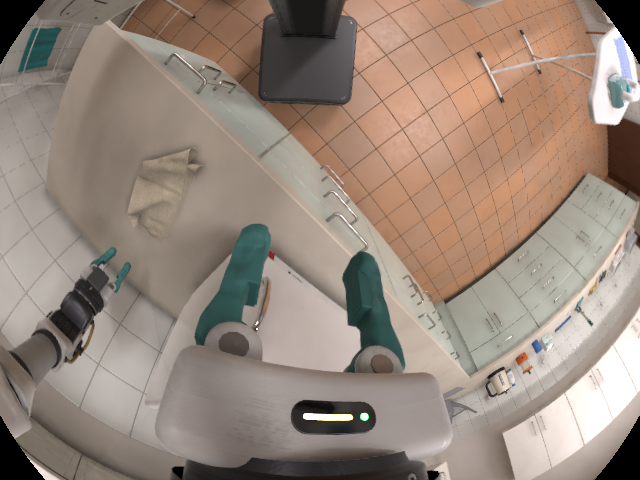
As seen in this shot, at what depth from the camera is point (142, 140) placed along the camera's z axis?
313 millimetres

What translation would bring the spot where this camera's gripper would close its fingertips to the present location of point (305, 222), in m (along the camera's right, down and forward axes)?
(-0.022, -0.043, 0.308)

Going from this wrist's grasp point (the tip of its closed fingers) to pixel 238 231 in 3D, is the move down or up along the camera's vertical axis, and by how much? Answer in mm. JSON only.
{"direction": "up", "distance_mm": 26}

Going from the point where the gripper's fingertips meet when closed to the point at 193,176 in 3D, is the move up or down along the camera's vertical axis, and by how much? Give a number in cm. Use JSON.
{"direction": "up", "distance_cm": 13.1}

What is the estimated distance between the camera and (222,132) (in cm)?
32.8

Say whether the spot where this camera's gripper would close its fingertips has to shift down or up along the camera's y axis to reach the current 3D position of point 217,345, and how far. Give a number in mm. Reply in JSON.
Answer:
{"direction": "down", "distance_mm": 22}

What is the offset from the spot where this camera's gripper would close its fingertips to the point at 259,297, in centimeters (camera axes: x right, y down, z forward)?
(-8.3, 7.6, 18.7)

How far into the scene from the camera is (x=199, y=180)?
1.222 feet

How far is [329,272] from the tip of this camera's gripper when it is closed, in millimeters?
384

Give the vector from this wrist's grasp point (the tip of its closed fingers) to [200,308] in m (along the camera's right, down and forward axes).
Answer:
(-0.198, 0.108, 0.203)

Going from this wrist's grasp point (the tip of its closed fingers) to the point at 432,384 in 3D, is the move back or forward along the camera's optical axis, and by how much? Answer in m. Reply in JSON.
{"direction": "back", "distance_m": 0.075}

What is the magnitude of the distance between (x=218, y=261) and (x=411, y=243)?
136.9cm

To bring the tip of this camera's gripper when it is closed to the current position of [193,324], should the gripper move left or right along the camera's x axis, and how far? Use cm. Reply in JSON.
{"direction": "left", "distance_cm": 19.8}

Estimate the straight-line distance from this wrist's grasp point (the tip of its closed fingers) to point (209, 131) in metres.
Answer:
0.343

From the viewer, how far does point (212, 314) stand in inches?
2.53

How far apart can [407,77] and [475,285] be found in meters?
1.800

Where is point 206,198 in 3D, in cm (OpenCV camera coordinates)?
(-22.6, -8.3, 39.3)

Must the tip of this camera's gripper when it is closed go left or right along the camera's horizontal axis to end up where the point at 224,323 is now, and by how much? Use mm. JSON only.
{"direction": "left", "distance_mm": 24}

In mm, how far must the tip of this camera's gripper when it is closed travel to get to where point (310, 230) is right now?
319

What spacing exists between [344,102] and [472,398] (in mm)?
2579
